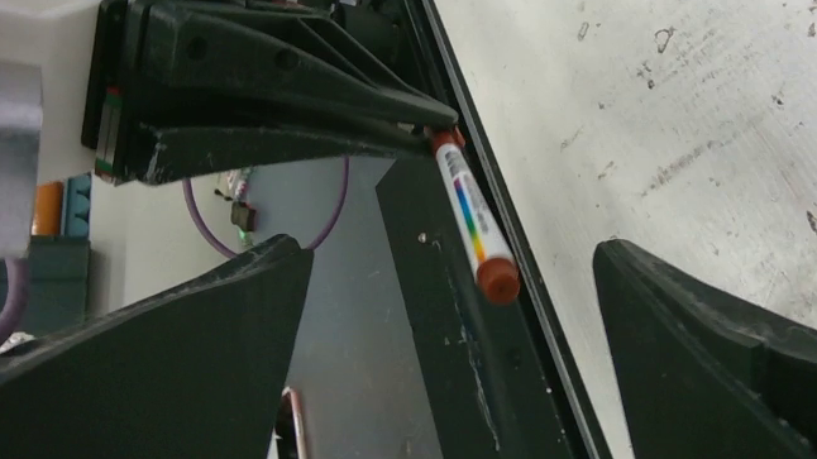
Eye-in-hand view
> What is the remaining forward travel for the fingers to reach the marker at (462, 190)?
29 mm
